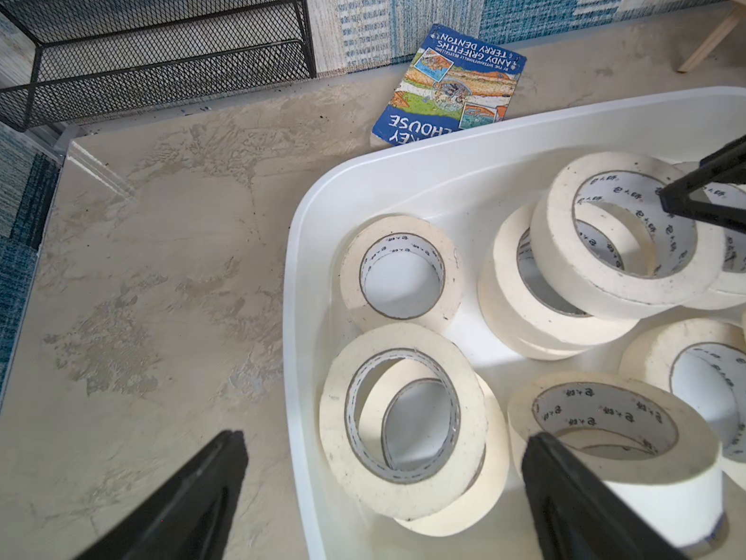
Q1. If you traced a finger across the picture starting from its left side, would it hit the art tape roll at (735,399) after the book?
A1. Yes

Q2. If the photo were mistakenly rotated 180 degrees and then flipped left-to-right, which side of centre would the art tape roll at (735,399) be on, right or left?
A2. Right

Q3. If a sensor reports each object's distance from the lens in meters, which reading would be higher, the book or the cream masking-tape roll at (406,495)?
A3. The book

